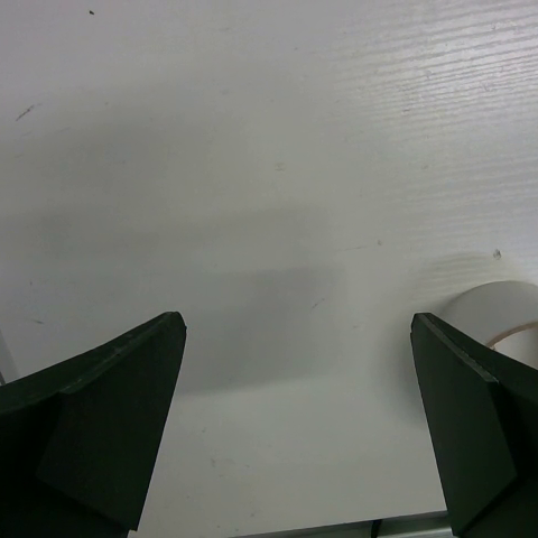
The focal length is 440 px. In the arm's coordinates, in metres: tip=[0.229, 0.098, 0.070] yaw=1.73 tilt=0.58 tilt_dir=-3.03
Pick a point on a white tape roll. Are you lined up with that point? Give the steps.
White tape roll: at (516, 318)
Spot straight below the gripper: (297, 263)
Gap right in the image ≈ 0.096 m
Gap up in the image ≈ -0.016 m
Image right, in the arm's axes = (cos(yaw), sin(yaw)) = (cos(1.73), sin(1.73)) = (-0.159, 0.987)
Image up, in the arm's axes = (-sin(yaw), cos(yaw)) = (-0.987, -0.159)
Move = gap right * image right + gap up * image up = 0.096 * (-0.159, 0.987) + (-0.016) * (-0.987, -0.159) = (0.001, 0.097) m
Goal = tip + move = (0.229, 0.098) + (0.001, 0.097) = (0.230, 0.195) m
Length of the move = sqrt(0.001^2 + 0.097^2) = 0.097 m
Lined up (within 0.02 m)? 0.097 >= 0.02, so no
